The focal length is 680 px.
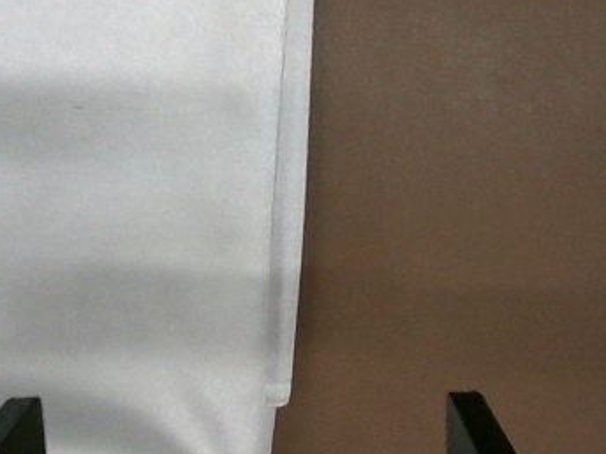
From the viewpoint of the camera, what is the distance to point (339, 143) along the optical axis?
280 millimetres

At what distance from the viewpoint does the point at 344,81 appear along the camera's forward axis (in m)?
0.275

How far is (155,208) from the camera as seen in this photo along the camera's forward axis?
0.893 feet

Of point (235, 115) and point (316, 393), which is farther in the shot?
point (316, 393)

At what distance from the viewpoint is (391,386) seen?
0.989ft

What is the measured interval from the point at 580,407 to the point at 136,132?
22.5 centimetres

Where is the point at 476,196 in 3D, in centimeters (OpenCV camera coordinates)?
(7.3, -1.3, 28.8)

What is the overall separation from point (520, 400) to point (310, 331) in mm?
98

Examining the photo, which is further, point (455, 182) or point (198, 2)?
point (455, 182)

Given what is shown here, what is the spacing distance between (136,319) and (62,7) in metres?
0.127

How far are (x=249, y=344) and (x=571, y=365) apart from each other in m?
0.142

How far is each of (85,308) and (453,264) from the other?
0.502 feet

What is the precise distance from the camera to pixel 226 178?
27.1 cm

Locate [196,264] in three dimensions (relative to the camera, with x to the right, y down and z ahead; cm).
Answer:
(-4.3, 1.5, 27.5)

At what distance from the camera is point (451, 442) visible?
151 millimetres

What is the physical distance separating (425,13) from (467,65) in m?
0.028

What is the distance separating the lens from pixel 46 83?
0.862 ft

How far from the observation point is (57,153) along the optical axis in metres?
0.268

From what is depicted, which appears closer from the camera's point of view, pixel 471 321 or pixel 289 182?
pixel 289 182

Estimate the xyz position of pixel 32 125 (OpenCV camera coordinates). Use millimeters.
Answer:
(-107, -40, 265)

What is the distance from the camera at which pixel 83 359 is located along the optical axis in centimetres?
27.8
